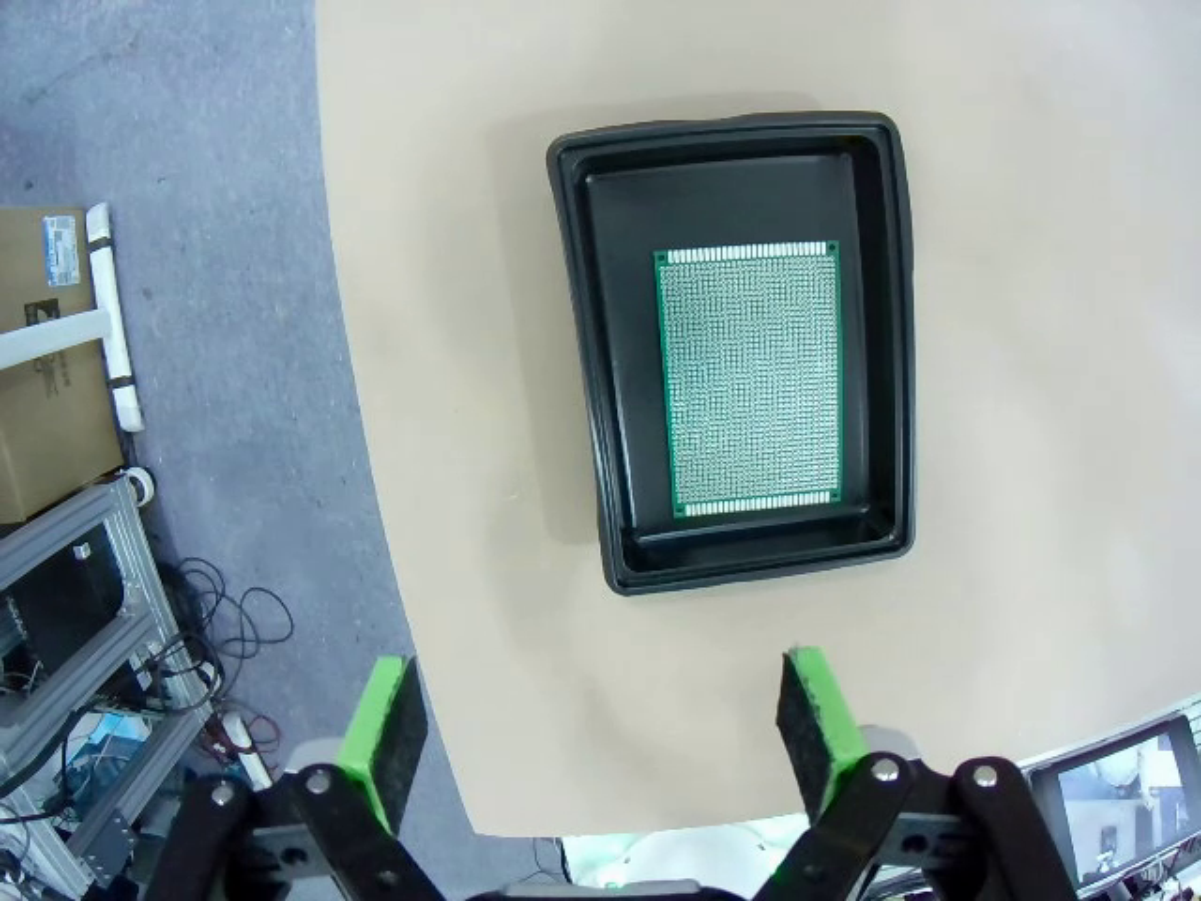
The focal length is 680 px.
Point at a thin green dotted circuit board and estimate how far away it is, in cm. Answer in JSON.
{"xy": [747, 310], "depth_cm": 27.9}
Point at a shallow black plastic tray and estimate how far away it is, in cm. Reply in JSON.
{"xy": [781, 177], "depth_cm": 25.9}
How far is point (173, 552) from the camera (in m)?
1.316
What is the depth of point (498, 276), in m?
0.279
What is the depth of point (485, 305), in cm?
28.3
